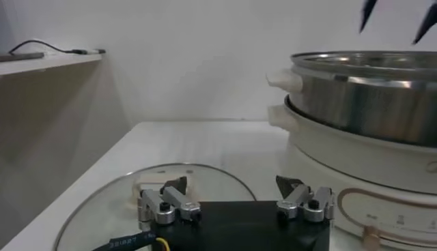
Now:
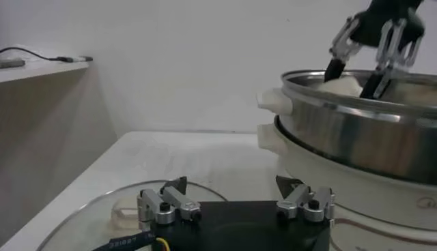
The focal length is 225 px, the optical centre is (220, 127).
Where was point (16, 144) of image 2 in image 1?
[35, 136]
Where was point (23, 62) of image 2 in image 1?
[42, 54]
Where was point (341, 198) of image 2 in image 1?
[351, 169]
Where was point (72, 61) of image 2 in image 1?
[86, 53]
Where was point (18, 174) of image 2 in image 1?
[37, 165]
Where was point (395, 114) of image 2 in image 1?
[405, 80]
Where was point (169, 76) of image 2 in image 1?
[179, 66]
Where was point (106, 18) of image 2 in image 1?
[117, 9]
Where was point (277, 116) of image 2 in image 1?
[287, 97]
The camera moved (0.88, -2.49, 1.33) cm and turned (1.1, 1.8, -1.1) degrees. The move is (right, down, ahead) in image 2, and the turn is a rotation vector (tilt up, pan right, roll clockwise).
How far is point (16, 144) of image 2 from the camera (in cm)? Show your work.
Same point in image 1: (35, 136)
Lens distortion: small
With the camera's turn undone = (35, 136) rotated by (-1.1, -1.8, 1.1) degrees = (22, 137)
Shift in y = 137 - 144 = -7 px, too small to triangulate
Depth by eye ~ 73.3 cm
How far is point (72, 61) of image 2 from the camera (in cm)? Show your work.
Same point in image 1: (86, 53)
Lens distortion: small
With the camera's turn undone = (86, 53) rotated by (-1.1, -1.8, 1.1) degrees = (79, 54)
Shift in x = 79 - 72 = 7 px, too small to triangulate
Depth by eye ~ 58.0 cm
